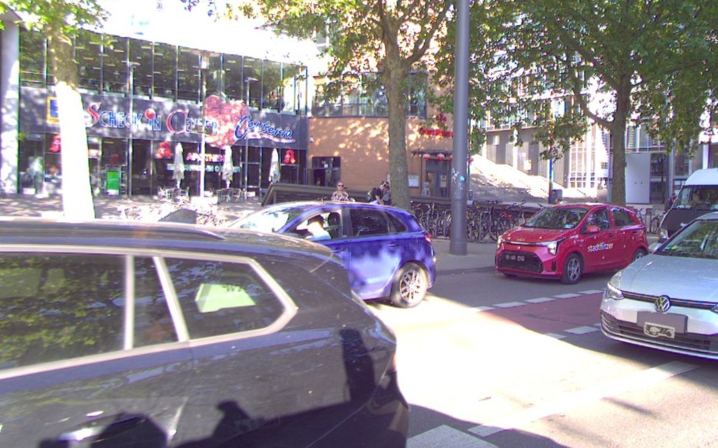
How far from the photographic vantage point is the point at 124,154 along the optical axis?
39.7 metres

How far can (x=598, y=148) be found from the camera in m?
69.3

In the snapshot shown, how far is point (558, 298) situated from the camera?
9.39m

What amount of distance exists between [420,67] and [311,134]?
29197 mm

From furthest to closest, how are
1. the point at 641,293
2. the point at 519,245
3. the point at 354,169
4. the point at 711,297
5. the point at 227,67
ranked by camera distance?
the point at 227,67 → the point at 354,169 → the point at 519,245 → the point at 641,293 → the point at 711,297

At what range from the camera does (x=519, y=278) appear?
11698 mm

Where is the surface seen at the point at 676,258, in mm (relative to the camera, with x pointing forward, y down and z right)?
(6252, 338, 3261)

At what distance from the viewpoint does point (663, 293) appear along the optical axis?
5638 millimetres

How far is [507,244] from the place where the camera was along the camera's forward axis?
11.9 metres

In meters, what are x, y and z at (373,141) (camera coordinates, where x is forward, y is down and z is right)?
(44.86, -5.71, 1.13)

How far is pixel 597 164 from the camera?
228 feet

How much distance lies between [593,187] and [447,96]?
5745cm

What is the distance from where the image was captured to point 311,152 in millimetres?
46646

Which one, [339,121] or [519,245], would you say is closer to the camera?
[519,245]

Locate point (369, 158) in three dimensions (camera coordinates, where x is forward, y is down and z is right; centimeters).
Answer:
(4500, -450, 84)

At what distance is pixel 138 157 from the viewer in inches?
1580

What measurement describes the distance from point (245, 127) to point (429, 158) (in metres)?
15.8

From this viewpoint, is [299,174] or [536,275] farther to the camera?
[299,174]

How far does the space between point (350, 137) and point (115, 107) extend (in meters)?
15.5

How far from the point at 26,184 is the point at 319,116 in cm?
1919

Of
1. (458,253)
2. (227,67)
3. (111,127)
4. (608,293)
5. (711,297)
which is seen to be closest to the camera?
(711,297)

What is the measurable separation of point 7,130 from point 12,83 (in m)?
2.47

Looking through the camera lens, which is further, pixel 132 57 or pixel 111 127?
pixel 132 57
